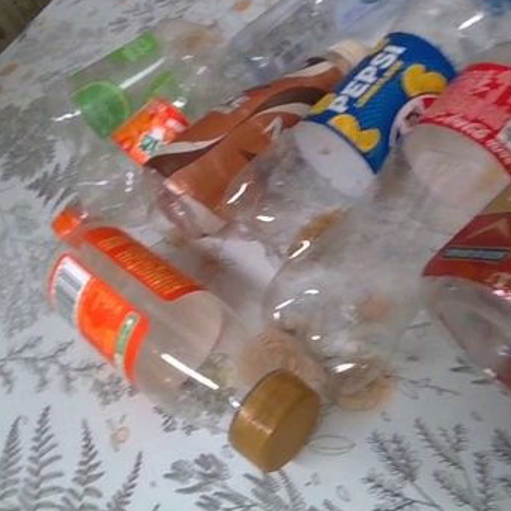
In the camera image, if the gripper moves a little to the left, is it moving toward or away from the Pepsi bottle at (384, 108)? away from
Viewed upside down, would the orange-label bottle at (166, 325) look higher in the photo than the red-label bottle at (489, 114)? yes
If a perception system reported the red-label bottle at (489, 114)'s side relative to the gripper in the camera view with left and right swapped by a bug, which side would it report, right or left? left
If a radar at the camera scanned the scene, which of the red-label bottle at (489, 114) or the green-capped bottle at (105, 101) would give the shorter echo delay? the red-label bottle
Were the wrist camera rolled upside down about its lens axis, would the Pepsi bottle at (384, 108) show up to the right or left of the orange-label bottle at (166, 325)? left
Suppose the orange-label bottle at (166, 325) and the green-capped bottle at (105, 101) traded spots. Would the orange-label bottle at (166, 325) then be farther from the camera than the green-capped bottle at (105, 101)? yes
